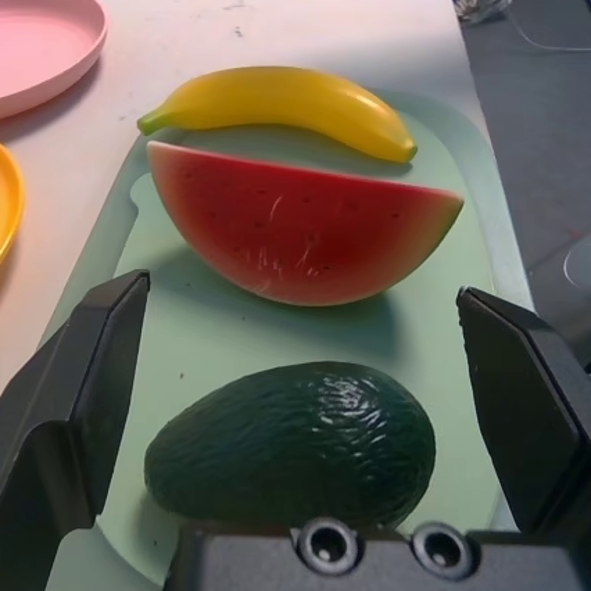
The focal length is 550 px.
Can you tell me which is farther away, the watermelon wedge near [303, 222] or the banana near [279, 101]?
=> The farther one is the banana.
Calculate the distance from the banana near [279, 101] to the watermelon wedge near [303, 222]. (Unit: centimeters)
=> Roughly 14.6 centimeters.
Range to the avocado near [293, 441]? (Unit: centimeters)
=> Roughly 15.2 centimeters from the viewpoint.
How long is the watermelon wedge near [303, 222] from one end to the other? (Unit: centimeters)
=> 11.3 centimeters, roughly.
